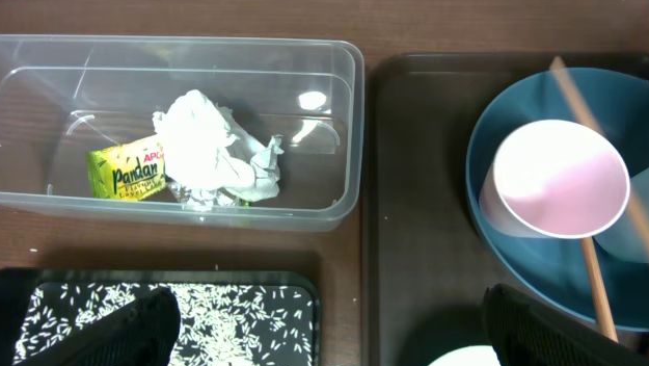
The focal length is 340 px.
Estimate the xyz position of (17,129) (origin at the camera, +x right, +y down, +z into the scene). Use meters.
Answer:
(-0.297, -0.052, 0.327)

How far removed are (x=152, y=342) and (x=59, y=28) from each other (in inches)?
18.44

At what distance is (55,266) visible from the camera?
0.999 ft

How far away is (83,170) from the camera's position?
0.332 meters

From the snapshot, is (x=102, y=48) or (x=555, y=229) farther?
(x=102, y=48)

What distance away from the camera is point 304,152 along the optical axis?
321 mm

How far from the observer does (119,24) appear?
0.394 metres

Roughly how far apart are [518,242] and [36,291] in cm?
41.4

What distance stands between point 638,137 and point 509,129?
4.39 inches

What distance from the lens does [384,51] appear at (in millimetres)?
355

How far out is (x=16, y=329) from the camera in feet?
0.927

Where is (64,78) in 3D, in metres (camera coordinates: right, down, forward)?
(-0.234, -0.094, 0.304)

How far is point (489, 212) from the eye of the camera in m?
0.257

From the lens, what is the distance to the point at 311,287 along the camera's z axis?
0.281 meters

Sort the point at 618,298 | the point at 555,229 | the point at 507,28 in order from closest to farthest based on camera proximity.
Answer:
the point at 555,229, the point at 618,298, the point at 507,28

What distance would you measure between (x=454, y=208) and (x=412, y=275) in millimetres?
69

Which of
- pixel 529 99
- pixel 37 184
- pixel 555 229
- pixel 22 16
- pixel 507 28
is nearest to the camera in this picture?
pixel 555 229

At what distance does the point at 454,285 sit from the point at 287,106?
0.714 feet

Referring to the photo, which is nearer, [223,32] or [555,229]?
[555,229]

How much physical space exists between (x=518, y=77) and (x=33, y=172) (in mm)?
490

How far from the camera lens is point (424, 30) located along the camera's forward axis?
360 mm

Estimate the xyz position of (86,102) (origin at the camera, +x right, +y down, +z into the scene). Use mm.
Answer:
(-242, -82, 343)

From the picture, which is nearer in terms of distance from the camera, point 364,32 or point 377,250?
point 377,250
